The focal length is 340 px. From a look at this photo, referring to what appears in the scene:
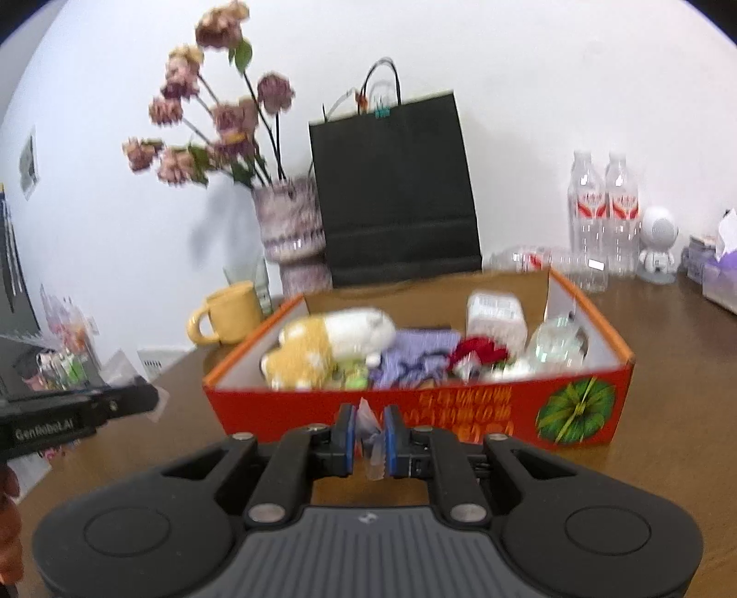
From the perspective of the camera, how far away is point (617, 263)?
486 mm

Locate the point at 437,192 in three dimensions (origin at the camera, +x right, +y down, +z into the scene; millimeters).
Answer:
(103, -212, 480)

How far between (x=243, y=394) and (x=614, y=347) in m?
0.279

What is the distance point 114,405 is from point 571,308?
1.214ft

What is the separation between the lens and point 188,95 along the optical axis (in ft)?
1.301

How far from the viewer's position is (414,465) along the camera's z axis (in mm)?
91

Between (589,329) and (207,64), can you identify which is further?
(207,64)

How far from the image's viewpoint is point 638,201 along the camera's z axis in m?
0.452

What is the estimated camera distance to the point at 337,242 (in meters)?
0.563

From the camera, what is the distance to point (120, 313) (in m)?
1.089

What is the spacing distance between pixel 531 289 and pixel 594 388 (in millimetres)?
225

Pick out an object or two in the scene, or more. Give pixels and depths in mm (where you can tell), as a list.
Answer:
- box (415, 410): 219 mm
- clear sachet (371, 437)

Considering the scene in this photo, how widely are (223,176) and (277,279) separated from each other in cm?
29.4

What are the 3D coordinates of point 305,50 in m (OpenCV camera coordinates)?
(-0.130, -0.574, 0.514)

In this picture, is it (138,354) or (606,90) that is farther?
(138,354)

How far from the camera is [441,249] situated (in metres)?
0.516

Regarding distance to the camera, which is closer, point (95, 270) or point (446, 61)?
point (446, 61)

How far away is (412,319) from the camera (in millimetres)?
434
